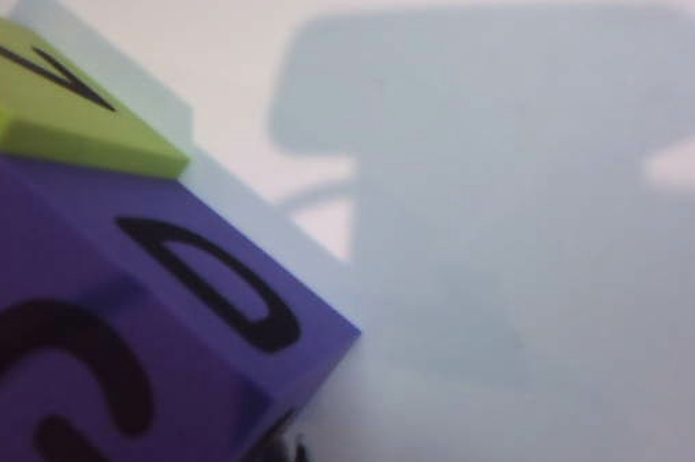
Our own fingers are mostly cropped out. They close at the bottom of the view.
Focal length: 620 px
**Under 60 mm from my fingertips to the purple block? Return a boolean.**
true

